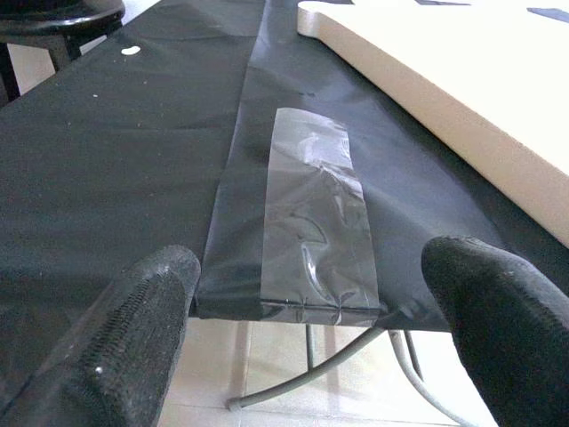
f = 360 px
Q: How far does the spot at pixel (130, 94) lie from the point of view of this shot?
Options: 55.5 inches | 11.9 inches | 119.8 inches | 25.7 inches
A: 11.9 inches
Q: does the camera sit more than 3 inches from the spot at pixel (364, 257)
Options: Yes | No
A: Yes
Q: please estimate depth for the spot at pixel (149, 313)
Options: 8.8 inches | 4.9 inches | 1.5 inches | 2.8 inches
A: 2.8 inches
